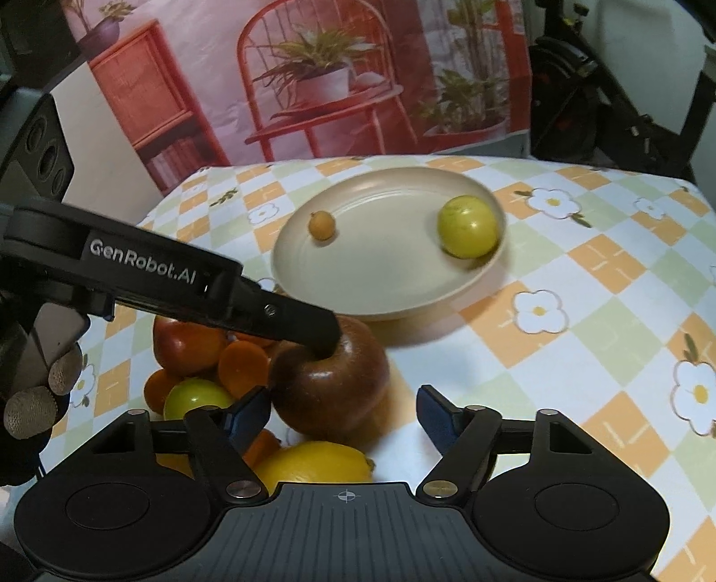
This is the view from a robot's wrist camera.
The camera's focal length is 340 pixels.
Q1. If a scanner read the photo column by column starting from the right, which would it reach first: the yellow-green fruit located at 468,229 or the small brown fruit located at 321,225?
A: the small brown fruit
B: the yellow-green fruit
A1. B

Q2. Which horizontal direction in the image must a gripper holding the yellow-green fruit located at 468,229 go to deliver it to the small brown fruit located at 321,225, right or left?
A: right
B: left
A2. B

